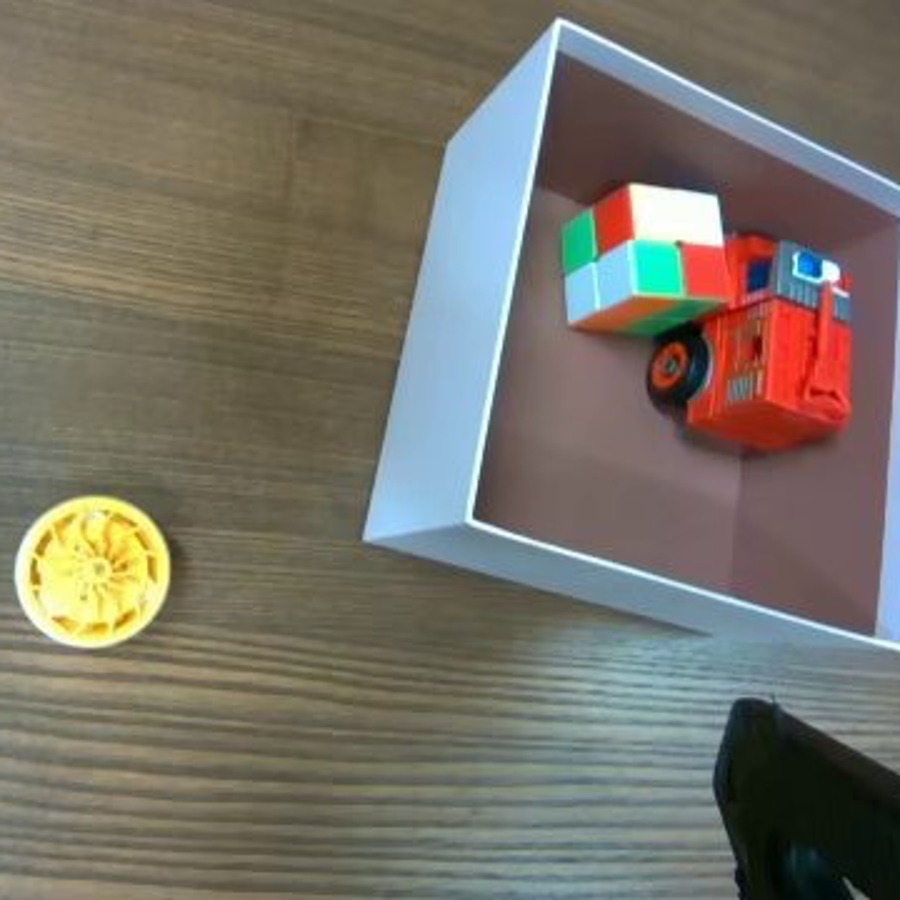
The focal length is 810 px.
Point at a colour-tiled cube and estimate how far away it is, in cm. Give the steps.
Pixel: (641, 246)
Opposite edges: (563, 260), (723, 260)
Span in pixels = 723 - 563 = 160 px
Actual span ≈ 6.8 cm
Depth = focal length · actual span / span in pixels = 810 · 6.8 / 160 = 34.4 cm
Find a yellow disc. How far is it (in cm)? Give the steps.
Pixel: (91, 558)
Opposite edges: (16, 571), (168, 571)
Span in pixels = 168 - 16 = 152 px
Actual span ≈ 5.0 cm
Depth = focal length · actual span / span in pixels = 810 · 5.0 / 152 = 26.6 cm
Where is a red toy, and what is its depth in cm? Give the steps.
Pixel: (751, 363)
Opposite edges: (735, 438), (792, 244)
Span in pixels = √((792 - 735)² + (438 - 244)²) = 202 px
Actual span ≈ 8.6 cm
Depth = focal length · actual span / span in pixels = 810 · 8.6 / 202 = 34.5 cm
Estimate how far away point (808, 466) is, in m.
0.367
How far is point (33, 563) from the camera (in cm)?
27.1
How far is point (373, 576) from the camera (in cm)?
33.3
